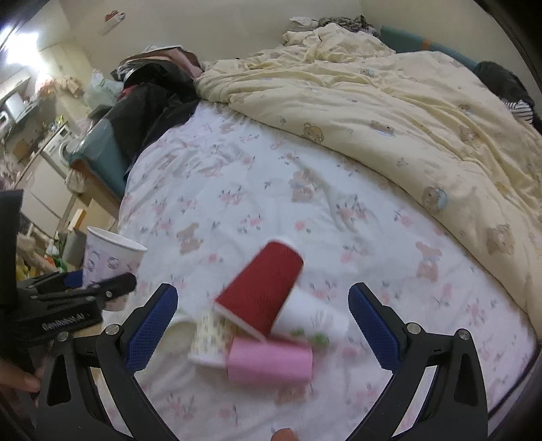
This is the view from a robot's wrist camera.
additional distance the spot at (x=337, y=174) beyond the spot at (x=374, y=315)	11.7 in
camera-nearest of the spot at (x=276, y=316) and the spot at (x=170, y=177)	The spot at (x=276, y=316)
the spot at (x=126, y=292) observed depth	6.0 in
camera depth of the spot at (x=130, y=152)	21.2 in
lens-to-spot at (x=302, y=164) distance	16.5 in
